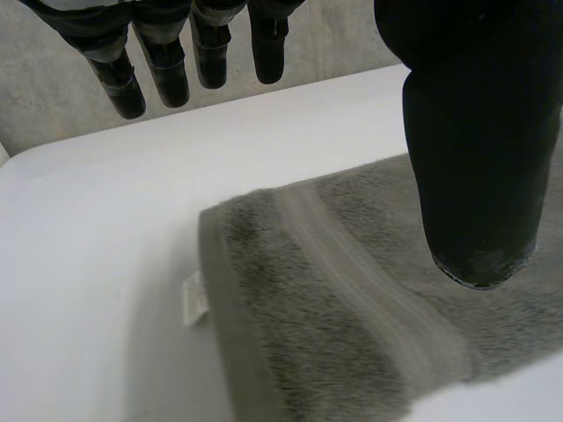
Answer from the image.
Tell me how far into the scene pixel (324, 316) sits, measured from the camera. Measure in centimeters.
I'd say 19.9 centimeters.

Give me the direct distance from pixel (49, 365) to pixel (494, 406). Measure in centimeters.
approx 23.9 centimeters

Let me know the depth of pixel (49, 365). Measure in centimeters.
20.5 centimeters from the camera.

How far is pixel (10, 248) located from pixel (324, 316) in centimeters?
They're about 30.4 centimeters apart.

